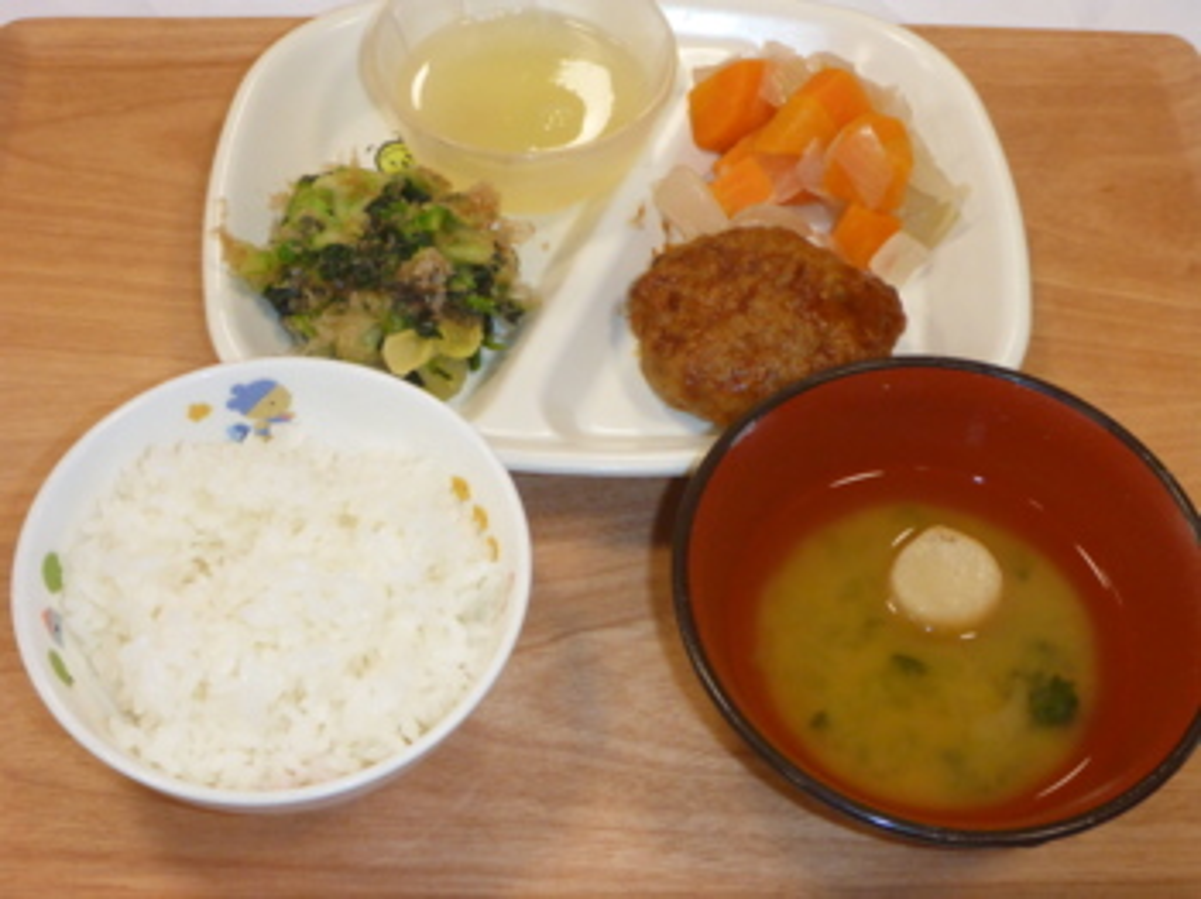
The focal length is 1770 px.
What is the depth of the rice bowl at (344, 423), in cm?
41.0
